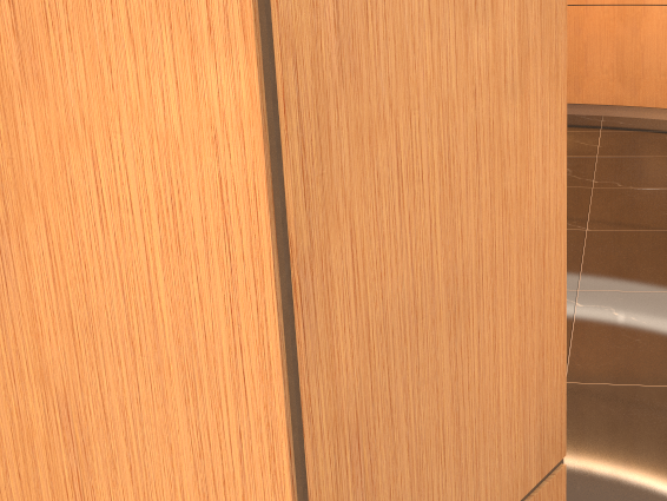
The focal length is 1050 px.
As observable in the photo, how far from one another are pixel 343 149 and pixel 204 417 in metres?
0.20

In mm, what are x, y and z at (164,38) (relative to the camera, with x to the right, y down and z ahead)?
(-100, -126, 638)

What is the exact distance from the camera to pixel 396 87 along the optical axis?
0.70 metres

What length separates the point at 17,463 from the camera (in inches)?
33.5

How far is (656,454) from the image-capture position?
2.94 meters

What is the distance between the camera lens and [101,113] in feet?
2.25

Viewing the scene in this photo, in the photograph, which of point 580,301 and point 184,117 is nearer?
point 184,117

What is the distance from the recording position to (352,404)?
2.30 feet

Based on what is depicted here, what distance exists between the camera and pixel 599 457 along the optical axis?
2.95m

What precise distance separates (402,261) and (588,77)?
8.44m

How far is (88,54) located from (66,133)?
0.20ft

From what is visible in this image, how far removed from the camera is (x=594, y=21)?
8.61m

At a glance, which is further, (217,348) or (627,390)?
(627,390)

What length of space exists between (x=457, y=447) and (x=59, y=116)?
0.39m

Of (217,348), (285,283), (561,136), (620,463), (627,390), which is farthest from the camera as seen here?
(627,390)

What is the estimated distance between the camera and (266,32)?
60 centimetres

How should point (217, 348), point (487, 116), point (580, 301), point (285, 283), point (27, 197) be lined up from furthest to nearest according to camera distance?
point (580, 301) > point (487, 116) > point (27, 197) > point (217, 348) > point (285, 283)

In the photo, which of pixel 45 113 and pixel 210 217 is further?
pixel 45 113

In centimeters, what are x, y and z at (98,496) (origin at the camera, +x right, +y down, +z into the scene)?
(-17, 18, 80)

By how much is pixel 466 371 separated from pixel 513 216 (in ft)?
0.45

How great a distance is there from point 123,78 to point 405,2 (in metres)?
0.19

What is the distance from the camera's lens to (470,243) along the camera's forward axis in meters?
0.81

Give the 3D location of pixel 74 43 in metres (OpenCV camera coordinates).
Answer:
(-0.16, -0.13, 0.69)
